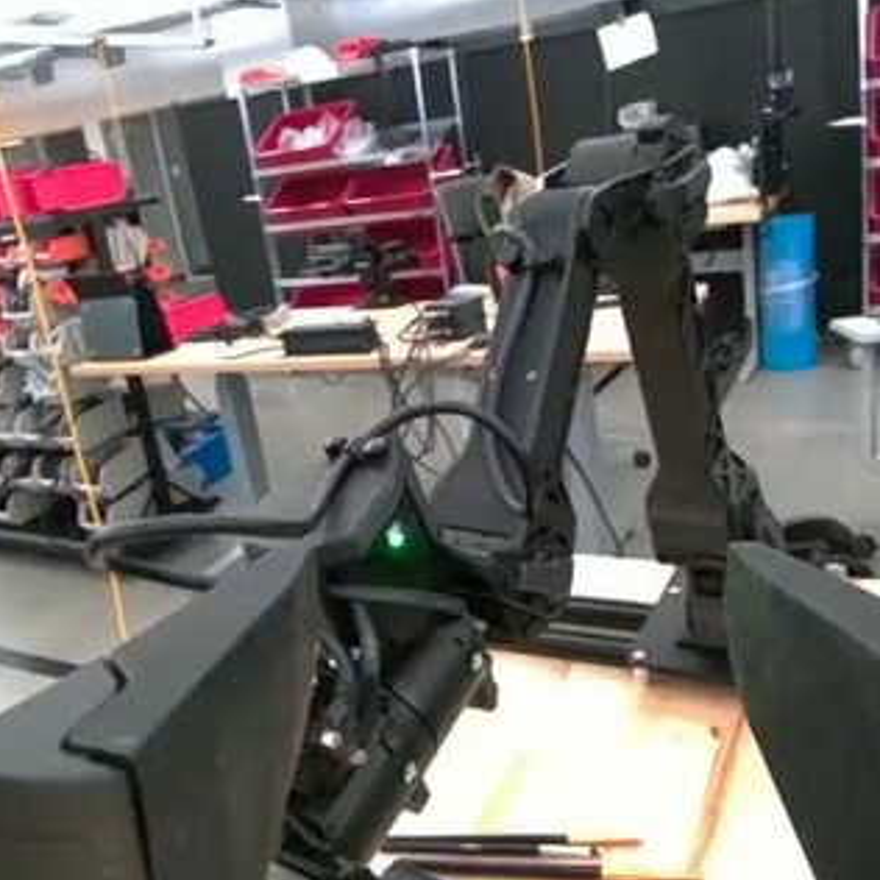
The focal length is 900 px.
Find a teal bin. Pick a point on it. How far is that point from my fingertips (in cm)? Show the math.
Where the fingertips would meet: pixel (528, 591), depth ~ 11.0 cm
Teal bin: pixel (786, 235), depth ~ 406.7 cm
Ahead = object depth - fingertip depth = 406.7 - 11.0 = 395.7 cm
Right of the fingertips ~ 153.7 cm
Down from the fingertips ~ -91.7 cm
Distance = sqrt(ahead**2 + right**2 + down**2) = sqrt(395.7**2 + 153.7**2 + (-91.7)**2) = 434.3 cm
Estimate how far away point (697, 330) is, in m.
0.58
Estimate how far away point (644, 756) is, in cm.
62.8
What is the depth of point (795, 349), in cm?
415.4
